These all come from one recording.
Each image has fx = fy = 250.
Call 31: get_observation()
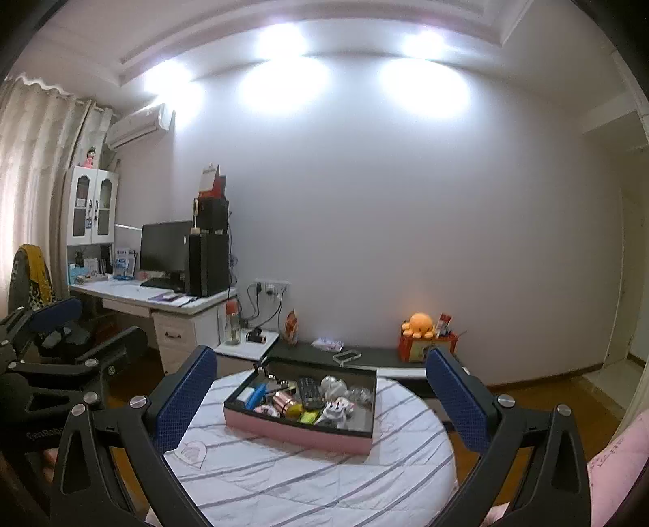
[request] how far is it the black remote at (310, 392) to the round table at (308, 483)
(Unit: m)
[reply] around 0.23 metres
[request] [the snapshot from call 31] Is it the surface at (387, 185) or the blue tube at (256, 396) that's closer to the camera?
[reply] the blue tube at (256, 396)
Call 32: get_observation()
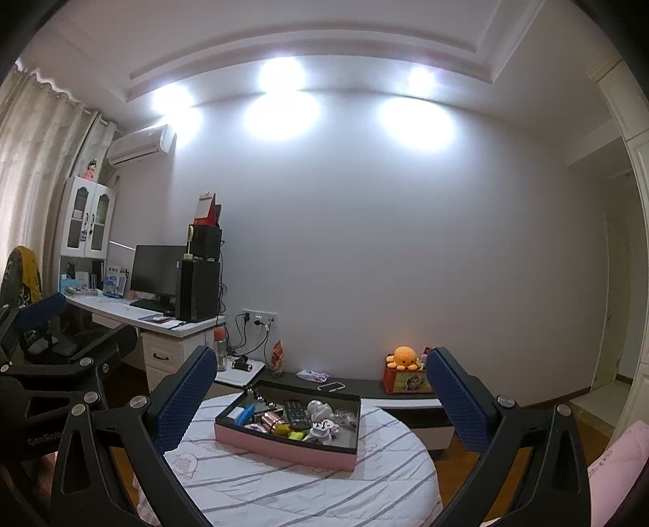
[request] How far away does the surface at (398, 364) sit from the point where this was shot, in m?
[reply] around 1.34 metres
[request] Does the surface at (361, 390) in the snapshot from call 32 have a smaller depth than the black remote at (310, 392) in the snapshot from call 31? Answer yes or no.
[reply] no
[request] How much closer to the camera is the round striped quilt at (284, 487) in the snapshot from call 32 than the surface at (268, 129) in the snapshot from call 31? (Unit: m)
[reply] 1.18 metres
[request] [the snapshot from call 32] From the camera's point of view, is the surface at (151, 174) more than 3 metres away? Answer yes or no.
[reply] no
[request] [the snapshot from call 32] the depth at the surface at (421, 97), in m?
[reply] around 1.51 metres
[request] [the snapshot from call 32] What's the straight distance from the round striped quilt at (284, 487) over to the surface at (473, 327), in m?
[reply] around 1.64 metres
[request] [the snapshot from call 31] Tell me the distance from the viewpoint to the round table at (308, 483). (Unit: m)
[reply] around 0.29 metres
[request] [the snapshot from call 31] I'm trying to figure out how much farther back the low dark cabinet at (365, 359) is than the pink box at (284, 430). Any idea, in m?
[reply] around 1.01 metres
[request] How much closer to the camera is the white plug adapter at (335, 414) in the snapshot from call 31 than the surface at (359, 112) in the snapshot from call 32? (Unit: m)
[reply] 1.16 metres
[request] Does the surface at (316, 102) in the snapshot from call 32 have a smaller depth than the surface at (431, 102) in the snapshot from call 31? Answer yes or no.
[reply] no
